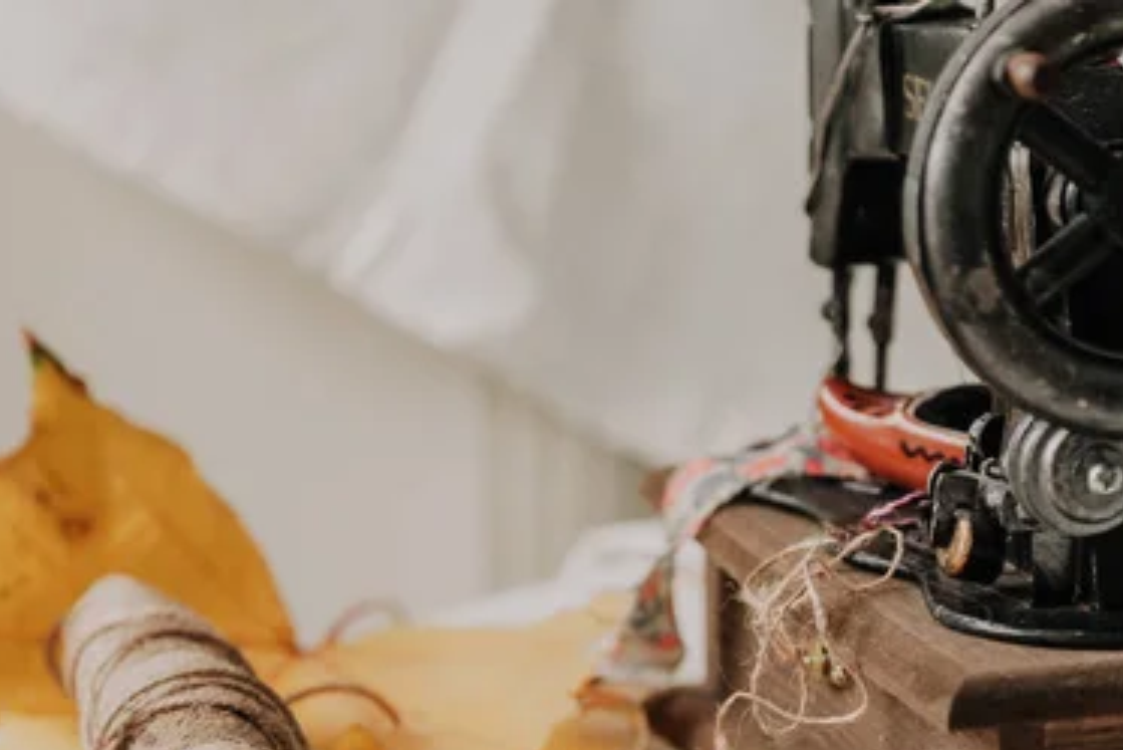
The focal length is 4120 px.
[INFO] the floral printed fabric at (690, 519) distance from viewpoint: 72.3cm
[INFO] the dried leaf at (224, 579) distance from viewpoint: 77.9cm
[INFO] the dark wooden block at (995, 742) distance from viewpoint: 61.7cm
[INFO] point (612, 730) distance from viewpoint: 73.8cm
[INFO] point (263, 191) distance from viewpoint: 90.6cm
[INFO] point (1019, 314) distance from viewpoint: 59.7cm
